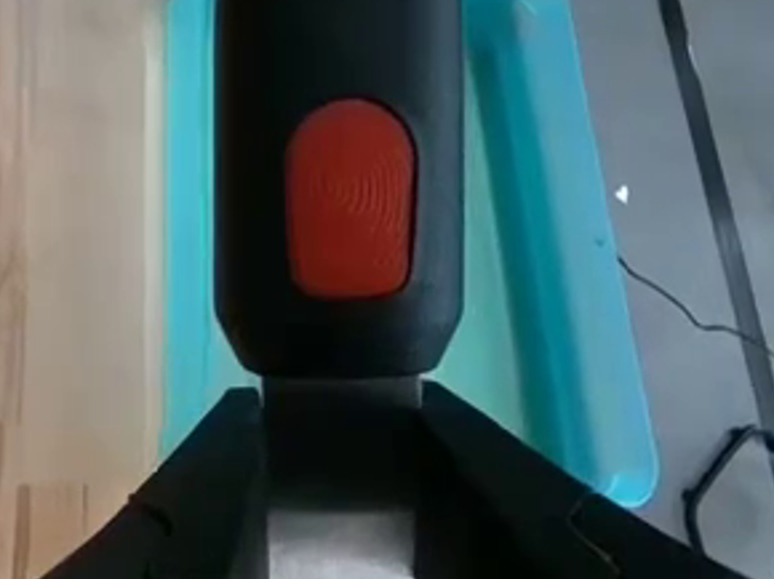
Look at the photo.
Input: What is the longest dimension of the red oval inset?
Output: approximately 2.0 cm
Input: Planning a pinch grasp on the red oval inset: how wide is it?
Output: approximately 1.3 cm
Input: How far apart are the red oval inset located at (x=350, y=204) and the black handle located at (x=337, y=30) in real space, point to point?
Output: approximately 1.7 cm
Input: Looking at this photo, what's the depth of the black handle?
Output: approximately 8.6 cm
